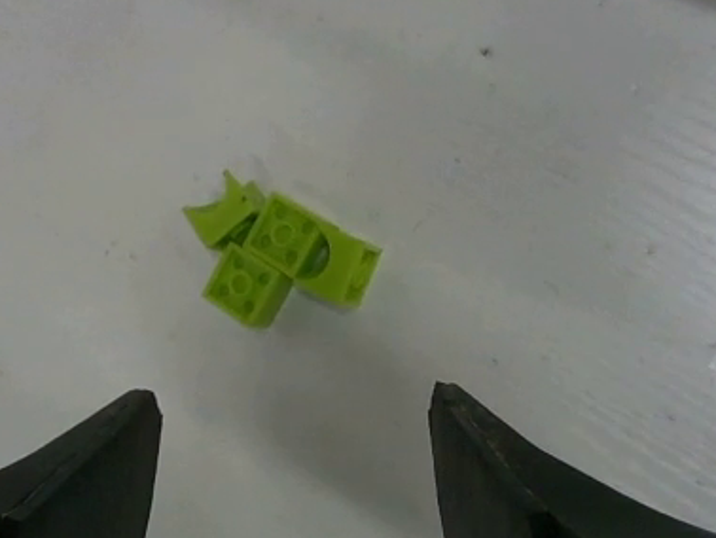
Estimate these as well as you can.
<question>Find which of point [108, 455] and point [705, 273] lies farther from the camera.</question>
<answer>point [705, 273]</answer>
<question>Point [52, 387] vs point [516, 216]: is the first one nearer the camera? Yes or no?</question>
<answer>no</answer>
<question>how far is it point [266, 89] to point [436, 127]
Report lengths in centimeters.</question>
<answer>4.7</answer>
<question>How long would a straight line from point [52, 387] to point [705, 273] be, in centimeters?</question>
<answer>17.5</answer>
<question>Say the depth of point [436, 127]. Report lengths in centimeters.</question>
<answer>18.5</answer>
